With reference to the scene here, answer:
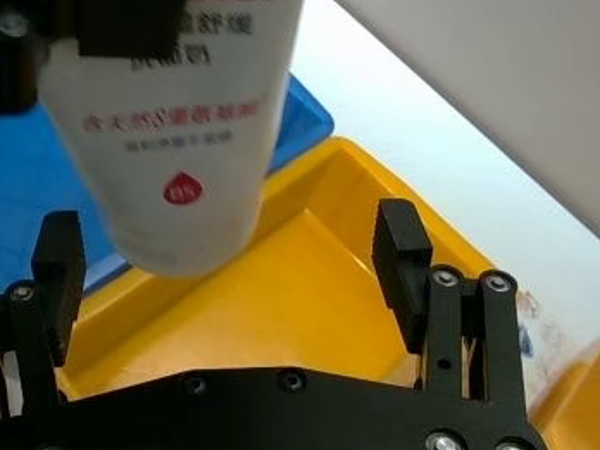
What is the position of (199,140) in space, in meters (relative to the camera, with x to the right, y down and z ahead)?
(-0.020, -0.017, 0.131)

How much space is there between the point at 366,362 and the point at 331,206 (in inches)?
4.02

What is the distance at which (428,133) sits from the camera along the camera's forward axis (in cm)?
56.4

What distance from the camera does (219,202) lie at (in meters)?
0.151

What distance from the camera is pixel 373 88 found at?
0.578 metres

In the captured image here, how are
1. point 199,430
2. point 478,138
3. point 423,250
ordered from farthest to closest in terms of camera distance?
point 478,138 → point 423,250 → point 199,430

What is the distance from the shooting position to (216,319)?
409 mm

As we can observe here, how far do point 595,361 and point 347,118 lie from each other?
0.243 m

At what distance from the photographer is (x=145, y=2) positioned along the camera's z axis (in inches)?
4.23

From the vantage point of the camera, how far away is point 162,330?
39.5 centimetres

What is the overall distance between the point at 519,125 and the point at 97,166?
0.507 m

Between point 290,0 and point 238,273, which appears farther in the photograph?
point 238,273

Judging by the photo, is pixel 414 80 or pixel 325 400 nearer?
pixel 325 400

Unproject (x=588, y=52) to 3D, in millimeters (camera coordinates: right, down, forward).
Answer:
(209, -127, 515)

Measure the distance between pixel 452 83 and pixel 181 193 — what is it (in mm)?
505

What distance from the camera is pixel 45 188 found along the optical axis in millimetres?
415

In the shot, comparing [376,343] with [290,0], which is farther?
[376,343]

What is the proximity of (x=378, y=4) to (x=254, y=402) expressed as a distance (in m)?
0.575

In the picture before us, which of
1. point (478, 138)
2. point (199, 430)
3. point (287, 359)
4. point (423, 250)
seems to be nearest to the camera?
point (199, 430)

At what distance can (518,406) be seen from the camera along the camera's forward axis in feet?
0.377

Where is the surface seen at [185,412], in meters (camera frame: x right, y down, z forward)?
(-0.017, 0.027, 0.099)

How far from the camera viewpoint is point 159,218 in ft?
0.492

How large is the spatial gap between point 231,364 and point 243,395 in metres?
0.303
